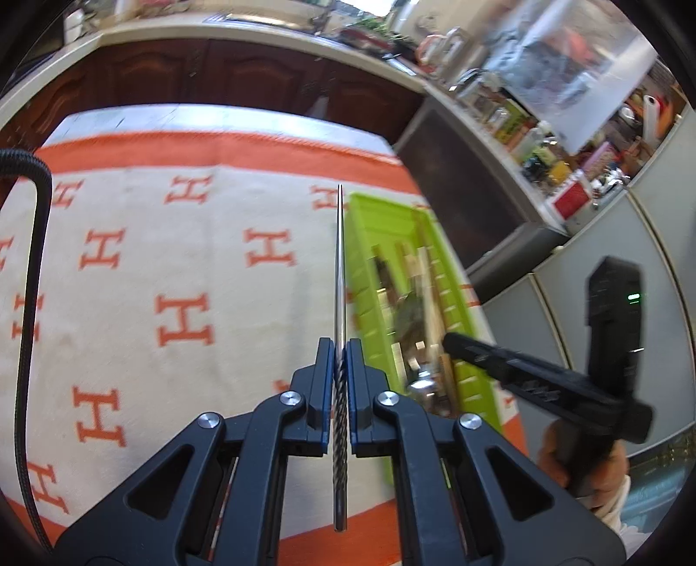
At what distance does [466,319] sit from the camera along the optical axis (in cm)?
26.0

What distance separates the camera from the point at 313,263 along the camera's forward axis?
0.27 meters

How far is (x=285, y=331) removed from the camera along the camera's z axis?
219mm

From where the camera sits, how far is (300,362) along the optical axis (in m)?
0.21

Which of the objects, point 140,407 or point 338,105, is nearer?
point 140,407

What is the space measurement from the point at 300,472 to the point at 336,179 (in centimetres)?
35.0

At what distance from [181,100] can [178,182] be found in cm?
59.1

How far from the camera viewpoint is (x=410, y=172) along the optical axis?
876 mm

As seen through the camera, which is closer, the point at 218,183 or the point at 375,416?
the point at 375,416

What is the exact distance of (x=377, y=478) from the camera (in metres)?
0.18

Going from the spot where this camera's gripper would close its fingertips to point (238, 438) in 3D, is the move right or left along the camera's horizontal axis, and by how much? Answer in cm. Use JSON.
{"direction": "left", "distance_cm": 3.0}

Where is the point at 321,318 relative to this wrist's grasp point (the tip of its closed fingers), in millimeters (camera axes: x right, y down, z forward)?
(-18, 6, 110)

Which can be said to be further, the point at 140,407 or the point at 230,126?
the point at 230,126

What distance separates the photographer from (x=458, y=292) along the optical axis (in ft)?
0.90

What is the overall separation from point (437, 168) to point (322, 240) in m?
0.66

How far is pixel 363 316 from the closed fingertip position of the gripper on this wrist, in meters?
0.12

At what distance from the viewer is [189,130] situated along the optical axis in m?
0.30

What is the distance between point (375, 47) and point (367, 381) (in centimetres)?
110.0

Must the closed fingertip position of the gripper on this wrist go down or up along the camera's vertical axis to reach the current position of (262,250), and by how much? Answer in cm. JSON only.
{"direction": "up", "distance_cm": 5.7}

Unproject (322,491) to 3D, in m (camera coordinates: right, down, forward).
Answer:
(-0.015, 0.168, 0.156)

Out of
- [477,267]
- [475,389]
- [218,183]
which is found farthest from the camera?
[477,267]

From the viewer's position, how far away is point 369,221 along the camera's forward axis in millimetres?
318

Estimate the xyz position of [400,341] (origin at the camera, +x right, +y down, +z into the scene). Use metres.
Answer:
(0.055, 0.062, 0.239)

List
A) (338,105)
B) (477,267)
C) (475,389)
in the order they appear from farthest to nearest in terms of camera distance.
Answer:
1. (338,105)
2. (477,267)
3. (475,389)

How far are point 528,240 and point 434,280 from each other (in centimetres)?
42.2

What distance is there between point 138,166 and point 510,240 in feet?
2.46

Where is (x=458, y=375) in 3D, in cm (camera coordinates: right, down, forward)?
(12.6, 10.9, 25.3)
